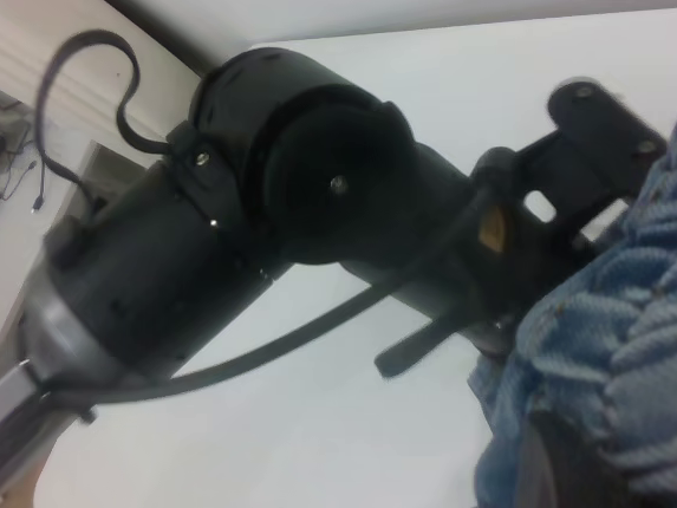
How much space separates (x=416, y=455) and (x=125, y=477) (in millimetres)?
357

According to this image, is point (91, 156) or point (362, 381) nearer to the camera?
point (362, 381)

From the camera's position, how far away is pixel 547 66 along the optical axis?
500 millimetres

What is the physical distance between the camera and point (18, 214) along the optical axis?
1.89 meters

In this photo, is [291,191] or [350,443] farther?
[350,443]

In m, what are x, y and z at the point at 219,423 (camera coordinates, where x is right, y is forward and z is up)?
(-0.102, 0.611, -0.145)

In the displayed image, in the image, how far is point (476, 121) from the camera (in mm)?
528

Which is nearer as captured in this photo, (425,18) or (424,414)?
(424,414)

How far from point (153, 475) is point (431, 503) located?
12.77 inches

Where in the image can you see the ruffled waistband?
[633,332]

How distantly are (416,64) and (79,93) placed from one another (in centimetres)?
47.7

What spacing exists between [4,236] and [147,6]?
47.10 inches

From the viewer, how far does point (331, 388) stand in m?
0.53

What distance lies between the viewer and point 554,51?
501mm

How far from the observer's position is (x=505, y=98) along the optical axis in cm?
51.7

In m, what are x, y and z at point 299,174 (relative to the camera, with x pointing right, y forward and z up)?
(-0.012, 0.214, 0.024)

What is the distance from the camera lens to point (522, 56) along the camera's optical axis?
0.52 m

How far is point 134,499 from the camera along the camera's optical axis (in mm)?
662
